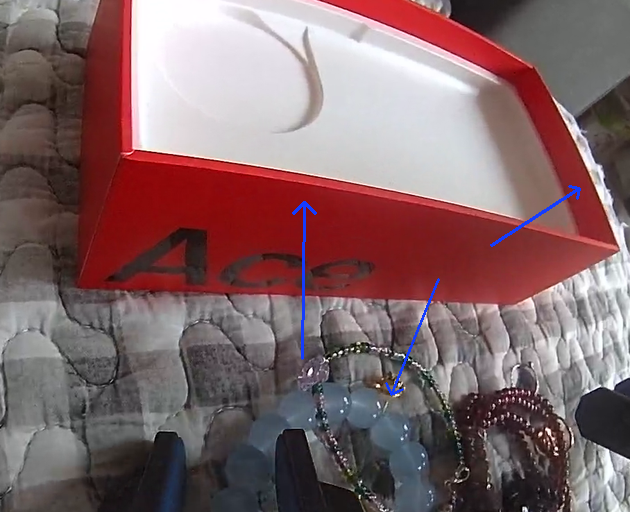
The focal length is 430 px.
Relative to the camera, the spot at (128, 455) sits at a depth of 10.8 cm.
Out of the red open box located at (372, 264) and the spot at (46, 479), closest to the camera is the spot at (46, 479).
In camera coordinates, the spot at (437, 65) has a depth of 18.8 cm.
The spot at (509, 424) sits 18.1 cm from the camera.
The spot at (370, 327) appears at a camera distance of 16.8 cm.
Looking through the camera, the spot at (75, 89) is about 14.7 cm away.
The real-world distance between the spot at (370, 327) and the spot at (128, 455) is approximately 8.9 cm.
